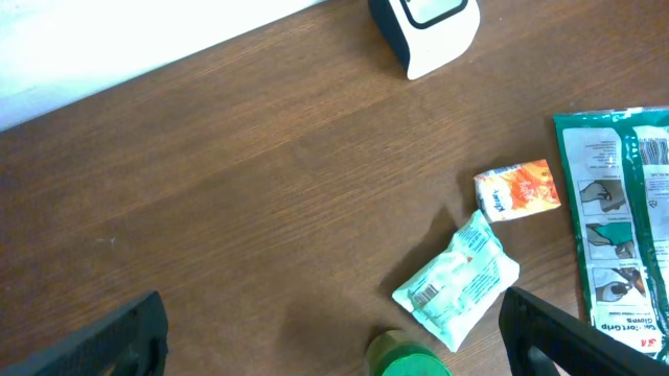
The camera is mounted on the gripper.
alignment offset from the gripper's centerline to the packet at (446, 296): Right by 11.2 centimetres, down by 17.4 centimetres.
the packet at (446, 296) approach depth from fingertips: 18.8 centimetres.
